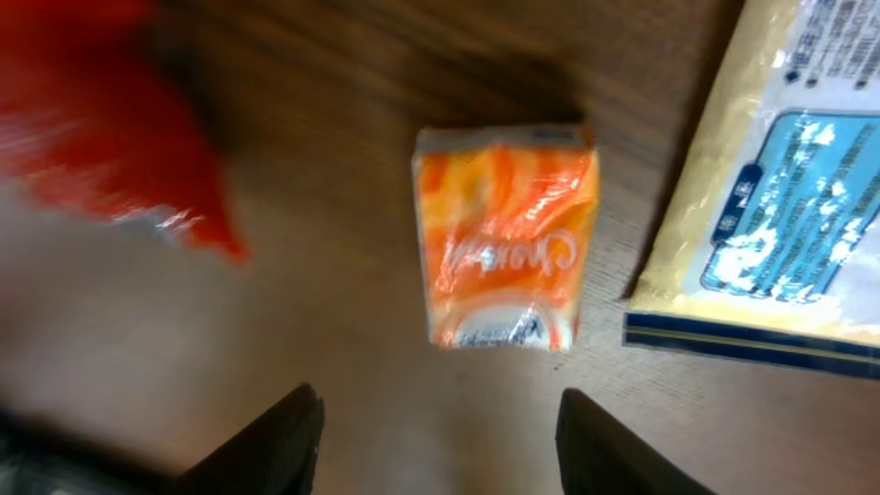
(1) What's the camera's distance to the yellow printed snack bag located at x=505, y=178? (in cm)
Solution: Its depth is about 12.2 centimeters.
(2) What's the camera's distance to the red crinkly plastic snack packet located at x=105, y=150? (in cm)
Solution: Its depth is about 12.0 centimeters.
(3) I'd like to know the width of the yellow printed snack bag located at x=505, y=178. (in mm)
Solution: 49 millimeters
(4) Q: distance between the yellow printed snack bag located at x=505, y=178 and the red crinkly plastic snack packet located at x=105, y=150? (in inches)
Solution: 4.3 inches
